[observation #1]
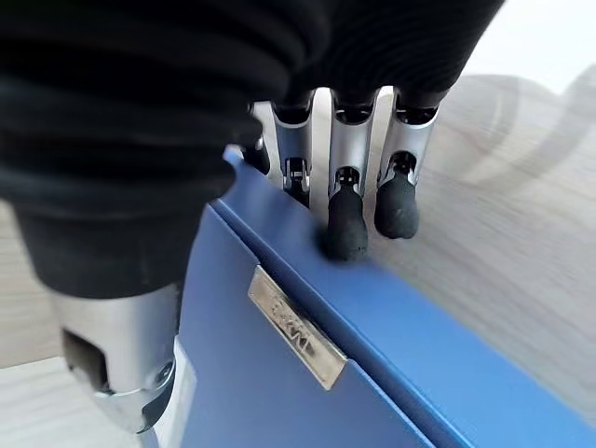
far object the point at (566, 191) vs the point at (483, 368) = point at (566, 191)
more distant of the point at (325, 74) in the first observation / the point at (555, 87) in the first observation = point at (555, 87) in the first observation
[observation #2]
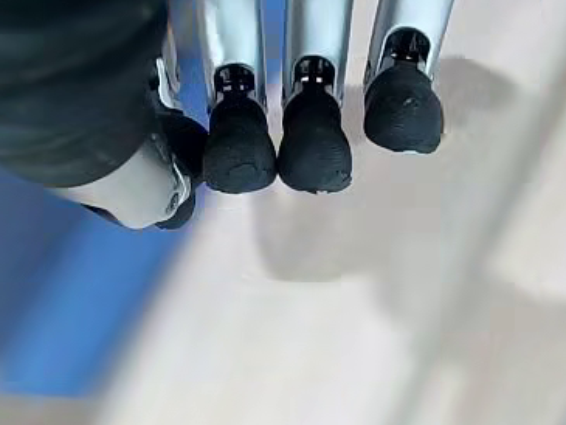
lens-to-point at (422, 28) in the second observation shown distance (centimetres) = 11.6
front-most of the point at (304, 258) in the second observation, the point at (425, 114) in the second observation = point at (425, 114) in the second observation
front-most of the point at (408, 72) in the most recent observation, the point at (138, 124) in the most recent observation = point at (138, 124) in the most recent observation
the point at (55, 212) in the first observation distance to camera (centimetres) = 4.7
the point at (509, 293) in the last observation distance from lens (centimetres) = 20.4
